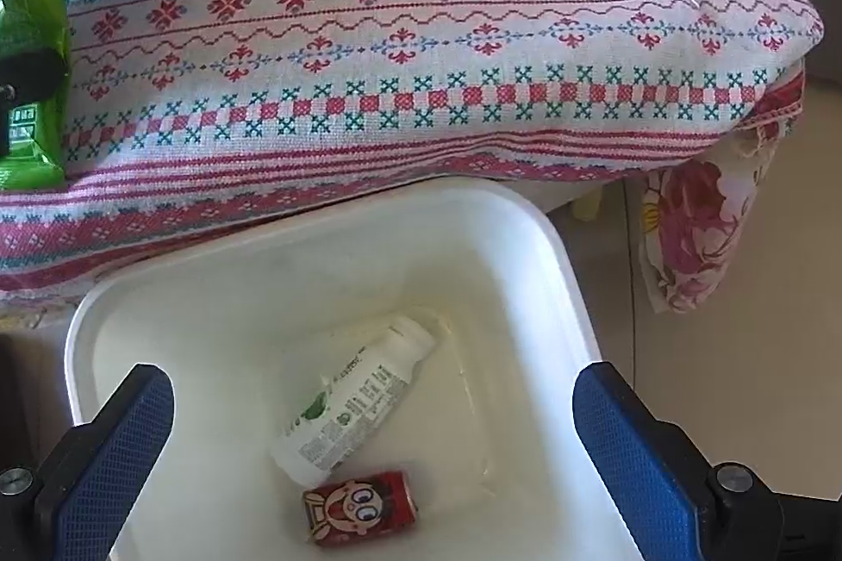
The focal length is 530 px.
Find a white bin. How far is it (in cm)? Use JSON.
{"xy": [545, 273], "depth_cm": 21.3}
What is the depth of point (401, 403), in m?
0.418
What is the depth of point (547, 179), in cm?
20.1
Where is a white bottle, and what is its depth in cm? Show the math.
Location: (350, 407)
Edge pixels: (333, 379), (381, 425)
Size in the image = √((381 - 333)² + (425 - 379)²) = 66 px
Real size ≈ 5.3 cm
Depth = focal length × real size / size in the image = 530 × 5.3 / 66 = 42.6 cm
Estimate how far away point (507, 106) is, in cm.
16.5
